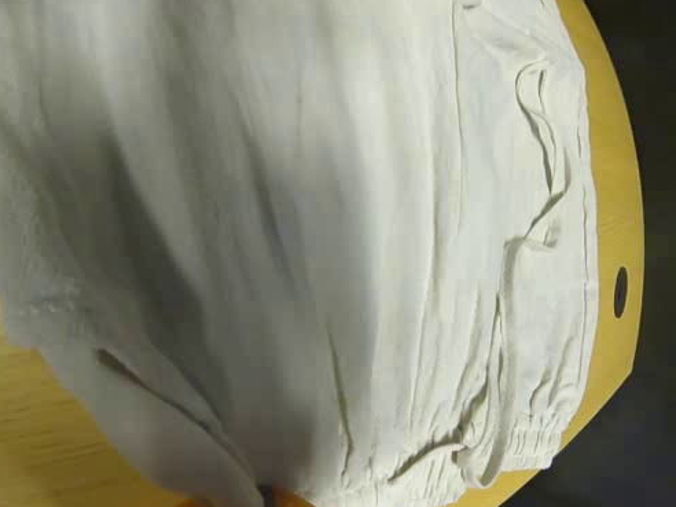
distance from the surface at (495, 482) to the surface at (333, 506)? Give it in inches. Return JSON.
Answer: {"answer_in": 6.2}
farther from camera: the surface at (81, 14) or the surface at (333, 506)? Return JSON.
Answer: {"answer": "surface at (333, 506)"}
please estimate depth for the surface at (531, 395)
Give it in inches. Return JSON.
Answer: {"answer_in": 8.9}
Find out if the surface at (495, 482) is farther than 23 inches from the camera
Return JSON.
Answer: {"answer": false}
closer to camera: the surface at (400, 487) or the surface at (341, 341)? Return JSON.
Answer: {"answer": "surface at (341, 341)"}
